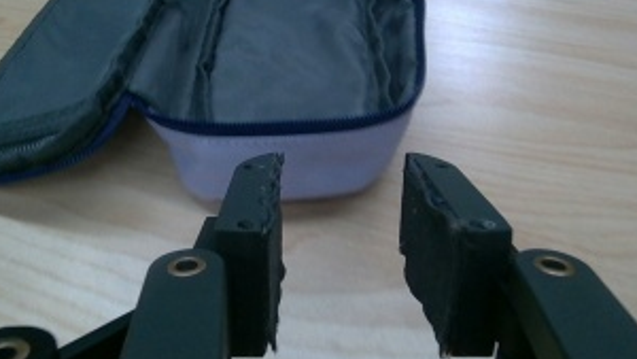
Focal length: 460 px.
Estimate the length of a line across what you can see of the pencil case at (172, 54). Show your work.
Real size ≈ 21.4 cm
Endpoints: (5, 54), (423, 54)
Size in pixels = 423 - 5 = 418 px
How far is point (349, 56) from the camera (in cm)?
25.7
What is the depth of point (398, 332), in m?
0.17
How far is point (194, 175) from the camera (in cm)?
19.3
